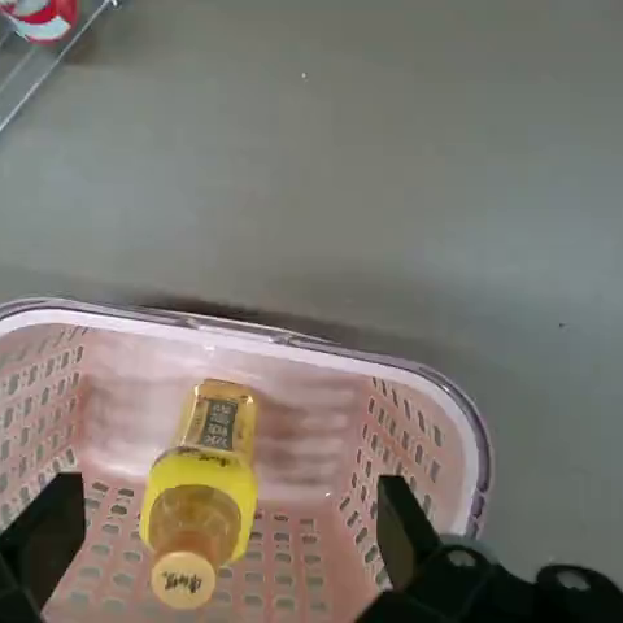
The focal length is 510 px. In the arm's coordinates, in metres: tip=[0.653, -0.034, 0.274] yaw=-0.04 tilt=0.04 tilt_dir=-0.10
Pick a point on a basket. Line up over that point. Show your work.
Basket: pixel (52, 386)
Spot straight below the gripper: (243, 336)
Error right in the image ≈ -0.140 m
Error up in the image ≈ -0.027 m
Image right, in the arm's axes = (cos(yaw), sin(yaw)) = (cos(-0.04), sin(-0.04)) = (0.999, -0.040)
Image up, in the arm's axes = (-sin(yaw), cos(yaw)) = (0.040, 0.999)
Move = error right × image right + error up × image up = -0.140 × (0.999, -0.040) + (-0.027) × (0.040, 0.999) = (-0.141, -0.021) m
New position = tip + move = (0.653, -0.034) + (-0.141, -0.021) = (0.512, -0.055) m
Distance to move = √((-0.141)² + (-0.021)²) = 0.143 m
Lined up before the move (within 0.02 m)? 0.143 ≥ 0.02, so no
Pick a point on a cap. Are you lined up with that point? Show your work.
Cap: pixel (182, 574)
Spot straight below the gripper: (243, 336)
Error right in the image ≈ -0.025 m
Error up in the image ≈ -0.070 m
Image right, in the arm's axes = (cos(yaw), sin(yaw)) = (cos(-0.04), sin(-0.04)) = (0.999, -0.040)
Image up, in the arm's axes = (-sin(yaw), cos(yaw)) = (0.040, 0.999)
Move = error right × image right + error up × image up = -0.025 × (0.999, -0.040) + (-0.070) × (0.040, 0.999) = (-0.028, -0.069) m
New position = tip + move = (0.653, -0.034) + (-0.028, -0.069) = (0.625, -0.103) m
Distance to move = √((-0.028)² + (-0.069)²) = 0.074 m
Lined up (within 0.02 m)? 0.074 ≥ 0.02, so no
